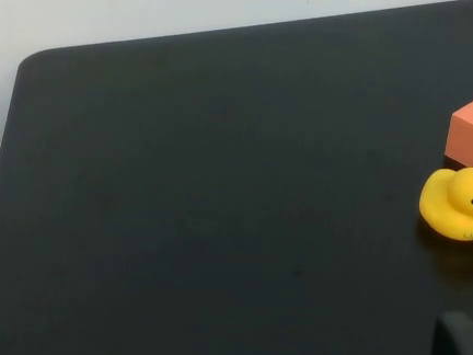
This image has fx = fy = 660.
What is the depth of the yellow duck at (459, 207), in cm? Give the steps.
Physical size: about 4.5 cm
Edges: (459, 171), (459, 239)
Size in the image = 239 - 171 = 68 px
Distance from the camera = focal length * physical size / size in the image = 660 * 4.5 / 68 = 43.7 cm
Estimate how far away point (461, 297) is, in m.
0.410
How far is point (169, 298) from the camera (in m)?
0.423
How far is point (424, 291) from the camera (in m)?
0.415
